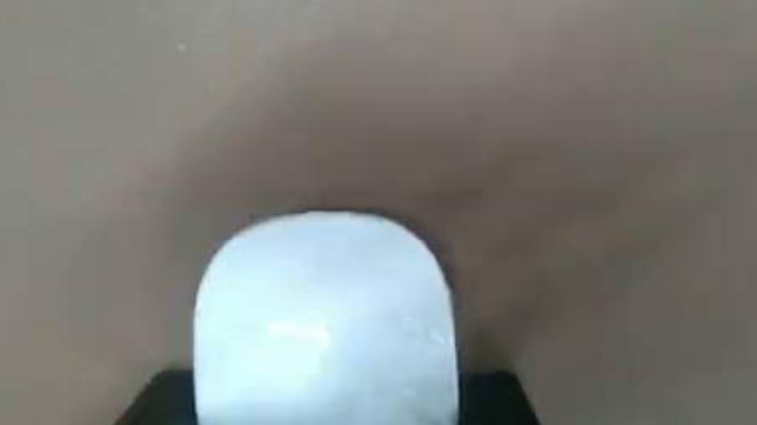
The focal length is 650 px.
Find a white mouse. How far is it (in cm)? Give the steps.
Pixel: (325, 345)
Edges: (195, 399), (457, 399)
Apparent size = 457 - 195 = 262 px
Actual size ≈ 5.4 cm
Depth = focal length · actual size / apparent size = 650 · 5.4 / 262 = 13.4 cm
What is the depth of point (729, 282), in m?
0.150
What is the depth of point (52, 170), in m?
0.151
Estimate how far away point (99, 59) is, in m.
0.145
